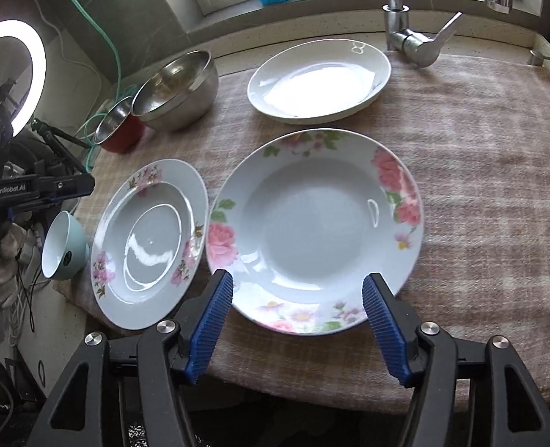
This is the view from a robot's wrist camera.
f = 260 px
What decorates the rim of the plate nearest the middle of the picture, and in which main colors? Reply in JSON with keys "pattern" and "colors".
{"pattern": "flowers and leaves", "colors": ["pink", "green"]}
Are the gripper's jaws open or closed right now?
Open, with jaws spread apart
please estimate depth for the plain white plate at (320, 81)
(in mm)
307 millimetres
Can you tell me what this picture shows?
A pair of black robot grippers with blue pads reaches toward a table with a brown woven-look covering, set with plates and metal bowls, with a faucet at the back and a ring light at the left.
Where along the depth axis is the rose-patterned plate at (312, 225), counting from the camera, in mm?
230 millimetres
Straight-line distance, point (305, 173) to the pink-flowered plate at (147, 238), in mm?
202 millimetres
